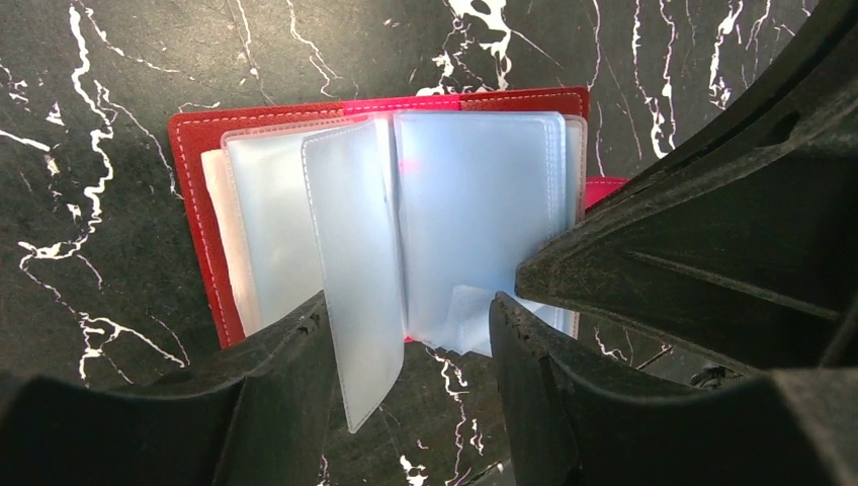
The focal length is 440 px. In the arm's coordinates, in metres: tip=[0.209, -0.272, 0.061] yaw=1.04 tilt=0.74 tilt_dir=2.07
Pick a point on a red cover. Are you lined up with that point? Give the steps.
Red cover: at (194, 129)
Spot straight below the gripper: (399, 287)
Offset right in the image ≈ -0.062 m
Offset up in the image ≈ 0.056 m
Image right, in the arm's axes = (cos(yaw), sin(yaw)) = (cos(1.04), sin(1.04)) = (0.506, 0.862)
Image up, in the arm's axes = (-sin(yaw), cos(yaw)) = (-0.862, 0.506)
Move = offset right * image right + offset up * image up = -0.062 * (0.506, 0.862) + 0.056 * (-0.862, 0.506) = (-0.080, -0.025) m
Goal = tip + move = (0.209, -0.272) + (-0.080, -0.025) = (0.129, -0.297) m
Distance to move = sqrt((-0.080)^2 + (-0.025)^2) = 0.084 m
Lined up (within 0.02 m)? 0.084 >= 0.02, so no
